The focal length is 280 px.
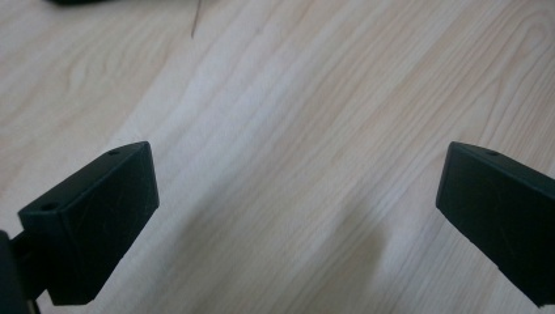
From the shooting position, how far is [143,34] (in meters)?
0.144

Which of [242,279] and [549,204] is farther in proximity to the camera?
[242,279]

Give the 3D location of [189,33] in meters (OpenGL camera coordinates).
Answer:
(-0.045, 0.064, -0.147)

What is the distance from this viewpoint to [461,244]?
116 mm

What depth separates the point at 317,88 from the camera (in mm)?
140

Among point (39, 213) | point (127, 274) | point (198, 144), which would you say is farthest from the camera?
point (198, 144)

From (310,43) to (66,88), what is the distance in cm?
12.1

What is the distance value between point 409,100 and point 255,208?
0.093 metres

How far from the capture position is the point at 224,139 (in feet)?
0.412

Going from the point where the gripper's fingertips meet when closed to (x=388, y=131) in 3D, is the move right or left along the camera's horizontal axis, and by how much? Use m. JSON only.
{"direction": "right", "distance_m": 0.042}

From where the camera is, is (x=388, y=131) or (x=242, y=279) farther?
(x=388, y=131)

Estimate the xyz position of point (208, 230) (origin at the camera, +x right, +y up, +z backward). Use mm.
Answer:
(-26, -29, -111)

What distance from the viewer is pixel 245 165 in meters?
0.122

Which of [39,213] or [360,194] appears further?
[360,194]

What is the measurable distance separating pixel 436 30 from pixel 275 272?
160 millimetres

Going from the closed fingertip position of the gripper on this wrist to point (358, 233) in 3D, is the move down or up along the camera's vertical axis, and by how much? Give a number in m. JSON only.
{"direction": "down", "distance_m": 0.025}

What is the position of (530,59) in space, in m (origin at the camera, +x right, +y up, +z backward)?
(0.145, 0.055, -0.160)

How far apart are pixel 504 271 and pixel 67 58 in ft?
0.608

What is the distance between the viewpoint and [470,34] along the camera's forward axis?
0.165 m

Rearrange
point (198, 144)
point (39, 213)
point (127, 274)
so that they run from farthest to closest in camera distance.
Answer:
1. point (198, 144)
2. point (127, 274)
3. point (39, 213)

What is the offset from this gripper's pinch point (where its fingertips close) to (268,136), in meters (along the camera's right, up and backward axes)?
(-0.014, 0.016, -0.015)

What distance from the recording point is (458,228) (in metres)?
0.079

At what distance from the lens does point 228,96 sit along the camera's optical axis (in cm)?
13.4

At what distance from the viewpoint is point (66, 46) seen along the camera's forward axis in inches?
5.44

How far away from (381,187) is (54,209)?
0.367 ft

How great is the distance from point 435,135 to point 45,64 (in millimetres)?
189

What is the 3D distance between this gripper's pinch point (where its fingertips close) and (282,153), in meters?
0.017
